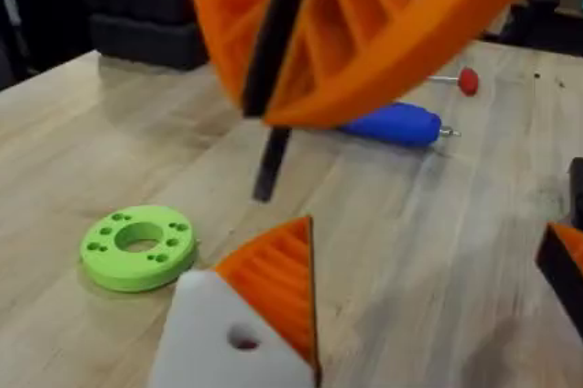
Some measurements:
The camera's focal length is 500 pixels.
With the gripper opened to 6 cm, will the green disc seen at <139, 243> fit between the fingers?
no
